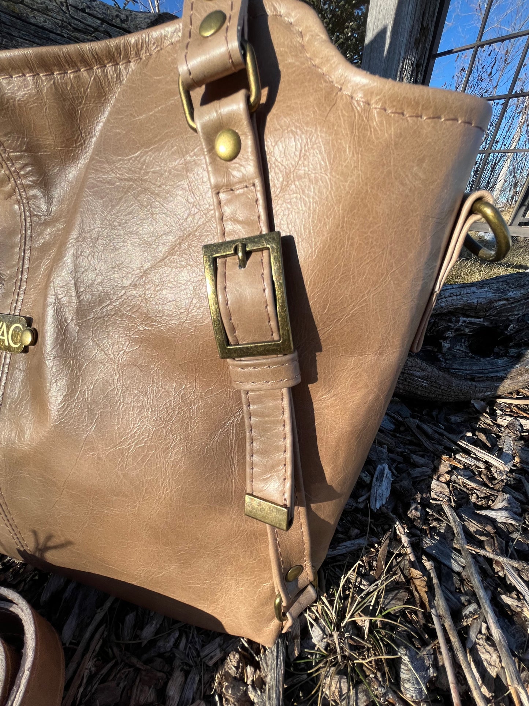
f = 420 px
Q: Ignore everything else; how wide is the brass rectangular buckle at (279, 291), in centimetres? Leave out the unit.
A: 2.8
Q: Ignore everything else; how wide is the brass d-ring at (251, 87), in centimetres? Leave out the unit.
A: 2.9
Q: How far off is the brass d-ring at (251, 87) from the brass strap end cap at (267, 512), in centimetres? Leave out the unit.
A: 15.7
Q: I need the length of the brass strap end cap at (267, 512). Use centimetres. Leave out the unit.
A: 2.0
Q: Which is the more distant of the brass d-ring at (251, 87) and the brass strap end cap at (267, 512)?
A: brass strap end cap
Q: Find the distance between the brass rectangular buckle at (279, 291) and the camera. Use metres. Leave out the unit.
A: 0.150
